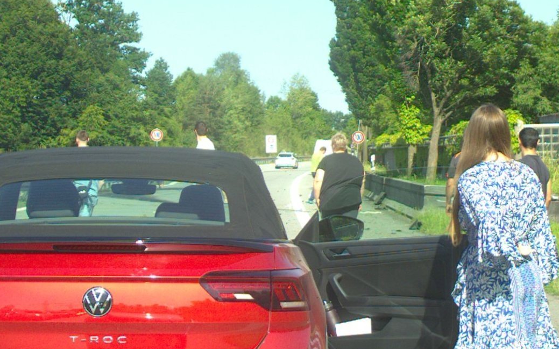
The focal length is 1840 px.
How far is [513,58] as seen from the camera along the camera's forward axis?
53548 millimetres

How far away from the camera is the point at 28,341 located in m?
6.83

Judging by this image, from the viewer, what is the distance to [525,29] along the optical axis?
178ft

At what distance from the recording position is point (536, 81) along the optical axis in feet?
173

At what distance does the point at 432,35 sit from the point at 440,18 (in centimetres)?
120

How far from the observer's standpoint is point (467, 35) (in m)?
55.1

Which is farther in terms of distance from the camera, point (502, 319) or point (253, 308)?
point (502, 319)

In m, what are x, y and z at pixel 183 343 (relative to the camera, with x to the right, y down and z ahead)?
(-0.35, 0.62, 6.80)

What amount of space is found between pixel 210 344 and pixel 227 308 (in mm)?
161

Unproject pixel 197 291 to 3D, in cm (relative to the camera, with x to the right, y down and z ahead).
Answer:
(-30, 43, 685)

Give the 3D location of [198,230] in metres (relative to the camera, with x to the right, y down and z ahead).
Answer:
(-0.31, 0.22, 7.19)

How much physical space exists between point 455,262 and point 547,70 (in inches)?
1764

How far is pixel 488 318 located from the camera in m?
8.08

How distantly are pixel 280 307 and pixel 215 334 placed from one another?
0.26m

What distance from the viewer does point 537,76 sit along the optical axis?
52.7m

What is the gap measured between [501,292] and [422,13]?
2206 inches

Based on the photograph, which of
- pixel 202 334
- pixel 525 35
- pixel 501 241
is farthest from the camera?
pixel 525 35

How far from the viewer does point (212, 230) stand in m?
7.19

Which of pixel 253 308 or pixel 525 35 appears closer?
pixel 253 308

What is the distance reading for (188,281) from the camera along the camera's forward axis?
22.5 ft

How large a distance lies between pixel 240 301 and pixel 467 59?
1905 inches

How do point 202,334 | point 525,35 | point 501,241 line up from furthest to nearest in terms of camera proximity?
point 525,35 > point 501,241 > point 202,334

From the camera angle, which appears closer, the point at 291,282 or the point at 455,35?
the point at 291,282
